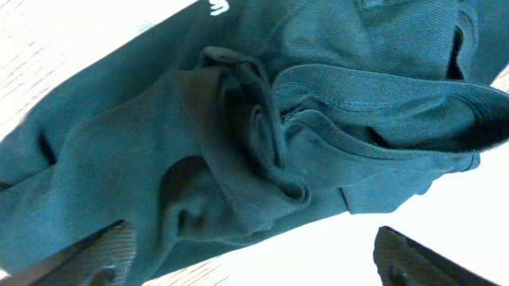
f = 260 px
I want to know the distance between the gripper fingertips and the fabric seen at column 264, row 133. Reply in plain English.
About 4.5 cm.
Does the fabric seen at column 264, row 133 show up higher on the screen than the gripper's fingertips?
Yes.
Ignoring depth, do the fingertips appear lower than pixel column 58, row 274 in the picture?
No.
